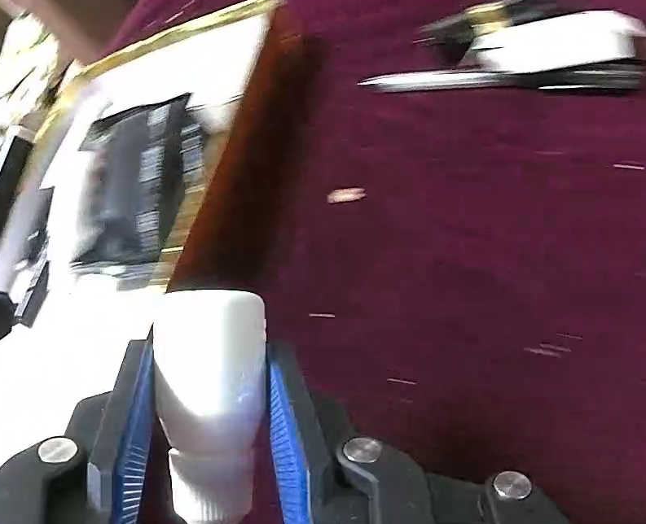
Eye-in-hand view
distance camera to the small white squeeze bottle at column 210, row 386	10.4 cm
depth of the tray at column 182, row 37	31.6 cm
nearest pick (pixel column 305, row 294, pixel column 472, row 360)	pixel column 472, row 360
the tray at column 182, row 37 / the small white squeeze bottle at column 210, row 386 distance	29.0 cm
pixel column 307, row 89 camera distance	27.3 cm
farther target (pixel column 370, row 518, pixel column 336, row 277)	pixel column 336, row 277
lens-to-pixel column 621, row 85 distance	17.8 cm
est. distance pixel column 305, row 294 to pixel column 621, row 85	16.7 cm
